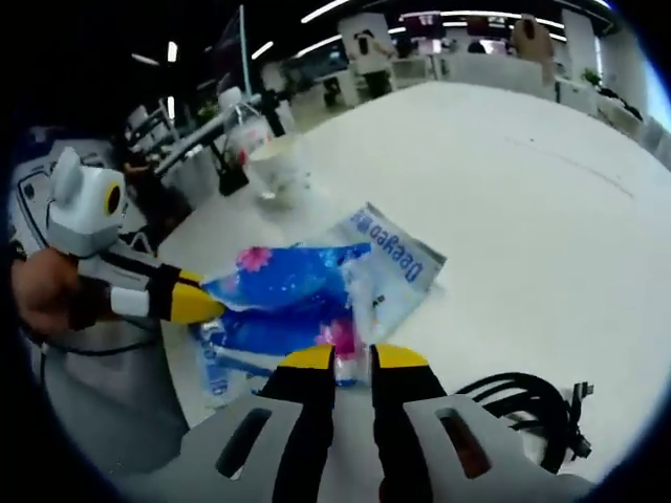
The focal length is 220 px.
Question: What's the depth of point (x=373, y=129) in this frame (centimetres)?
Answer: The depth is 40.8 centimetres.

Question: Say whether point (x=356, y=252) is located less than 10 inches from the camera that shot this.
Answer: Yes.

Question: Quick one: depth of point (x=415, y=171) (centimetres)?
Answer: Looks like 26.2 centimetres.

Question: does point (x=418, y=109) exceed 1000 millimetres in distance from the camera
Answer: No.

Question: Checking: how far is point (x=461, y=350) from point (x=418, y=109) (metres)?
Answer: 0.539 metres

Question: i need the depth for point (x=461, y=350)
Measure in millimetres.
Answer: 116 millimetres, roughly.

